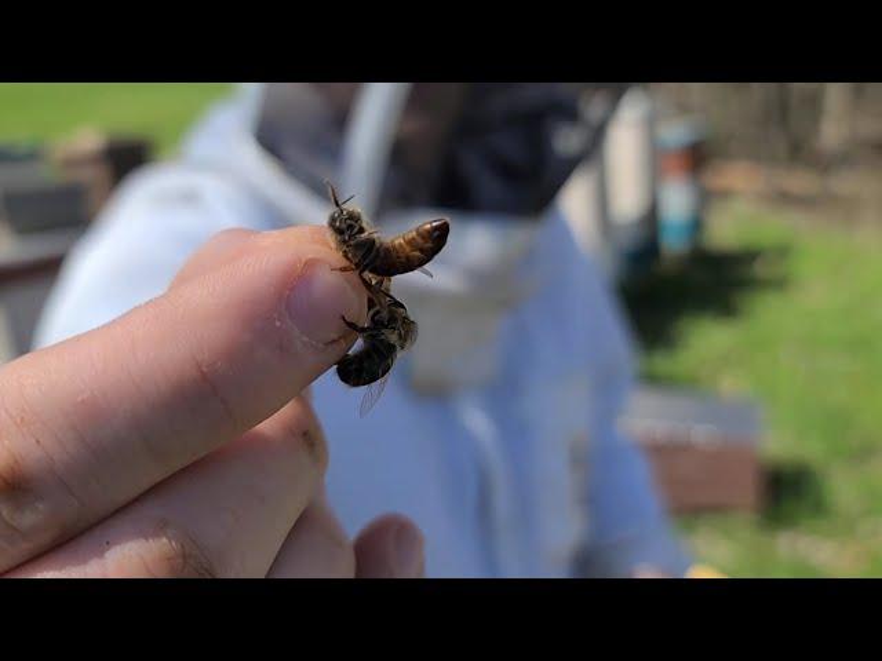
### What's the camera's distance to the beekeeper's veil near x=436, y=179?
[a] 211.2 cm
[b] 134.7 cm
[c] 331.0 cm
[b]

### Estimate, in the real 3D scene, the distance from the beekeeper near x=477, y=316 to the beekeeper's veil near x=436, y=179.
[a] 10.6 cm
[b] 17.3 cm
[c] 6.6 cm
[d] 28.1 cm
[b]

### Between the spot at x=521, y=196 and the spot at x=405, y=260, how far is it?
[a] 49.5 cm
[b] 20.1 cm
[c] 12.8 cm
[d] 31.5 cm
[a]

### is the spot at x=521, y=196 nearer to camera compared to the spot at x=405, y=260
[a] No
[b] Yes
[a]

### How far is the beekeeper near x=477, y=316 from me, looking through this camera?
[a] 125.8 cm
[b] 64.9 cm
[a]

